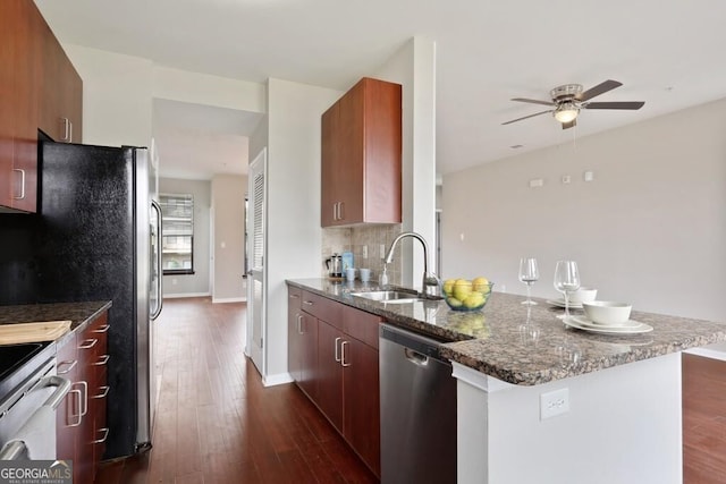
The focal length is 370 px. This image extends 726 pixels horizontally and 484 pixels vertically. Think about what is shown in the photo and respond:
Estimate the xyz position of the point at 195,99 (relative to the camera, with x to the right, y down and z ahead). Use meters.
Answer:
(-1.51, -1.29, 3.37)

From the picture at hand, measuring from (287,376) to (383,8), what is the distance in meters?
3.02

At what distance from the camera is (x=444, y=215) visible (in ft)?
27.3

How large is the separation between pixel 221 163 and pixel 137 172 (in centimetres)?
516

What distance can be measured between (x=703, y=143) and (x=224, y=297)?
823 cm

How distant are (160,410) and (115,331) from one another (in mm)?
1056

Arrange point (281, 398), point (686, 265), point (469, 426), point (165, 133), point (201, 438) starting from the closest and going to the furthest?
point (469, 426), point (201, 438), point (281, 398), point (686, 265), point (165, 133)

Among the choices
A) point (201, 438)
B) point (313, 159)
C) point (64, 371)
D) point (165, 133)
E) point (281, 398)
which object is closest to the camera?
point (64, 371)

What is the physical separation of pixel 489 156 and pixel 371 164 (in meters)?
4.61

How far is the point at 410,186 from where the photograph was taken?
8.84 ft

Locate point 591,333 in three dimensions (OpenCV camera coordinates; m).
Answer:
(0.79, 0.32, 1.28)

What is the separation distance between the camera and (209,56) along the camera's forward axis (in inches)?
120

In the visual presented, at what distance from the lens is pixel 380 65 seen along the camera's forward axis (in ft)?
10.3

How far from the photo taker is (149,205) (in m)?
2.21

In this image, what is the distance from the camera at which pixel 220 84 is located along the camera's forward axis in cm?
347

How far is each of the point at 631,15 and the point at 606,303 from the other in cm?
218

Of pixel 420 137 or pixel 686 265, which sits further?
pixel 686 265

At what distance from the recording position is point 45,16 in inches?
97.6

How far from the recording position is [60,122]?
7.39ft

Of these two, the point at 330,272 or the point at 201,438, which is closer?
the point at 201,438

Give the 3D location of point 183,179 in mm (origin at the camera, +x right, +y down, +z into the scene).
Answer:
(-4138, -1436, 8578)

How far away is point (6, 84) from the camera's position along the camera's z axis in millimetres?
1534

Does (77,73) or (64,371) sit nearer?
(64,371)
